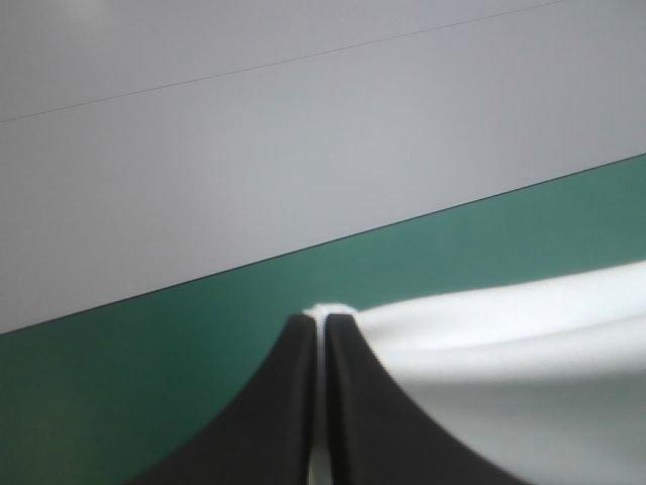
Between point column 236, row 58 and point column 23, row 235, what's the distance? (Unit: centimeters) 33.2
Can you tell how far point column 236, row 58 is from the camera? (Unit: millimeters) 660
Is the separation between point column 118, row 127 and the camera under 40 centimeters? no
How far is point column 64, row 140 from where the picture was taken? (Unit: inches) 23.9
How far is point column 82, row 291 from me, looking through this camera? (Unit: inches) 19.7
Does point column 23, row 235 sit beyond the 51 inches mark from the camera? no
